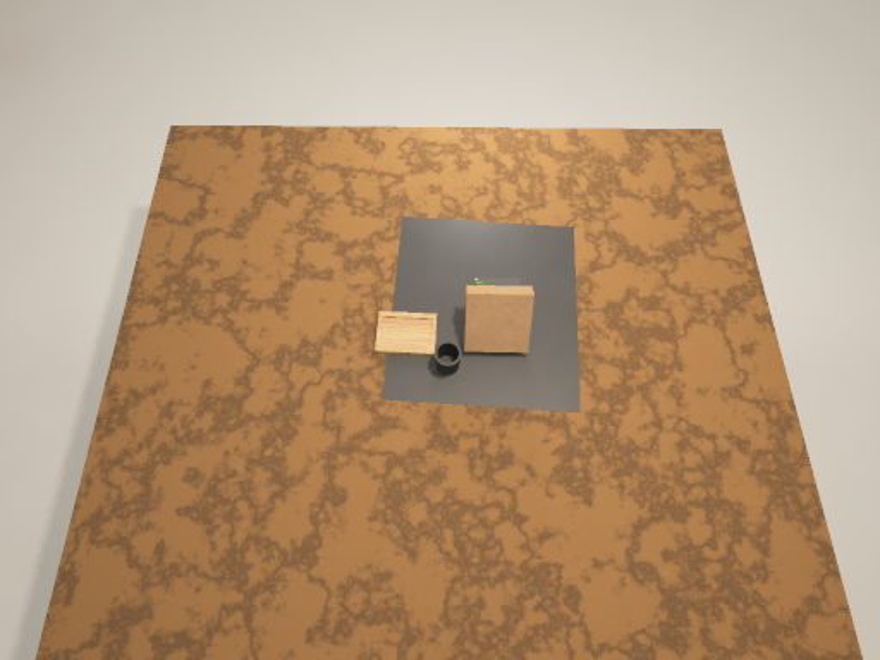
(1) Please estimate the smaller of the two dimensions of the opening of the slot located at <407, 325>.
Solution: 3.4 cm.
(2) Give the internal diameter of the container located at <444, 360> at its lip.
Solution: 3.6 cm.
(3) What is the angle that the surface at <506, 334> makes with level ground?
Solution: 56 deg.
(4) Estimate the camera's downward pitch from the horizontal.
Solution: 65 deg.
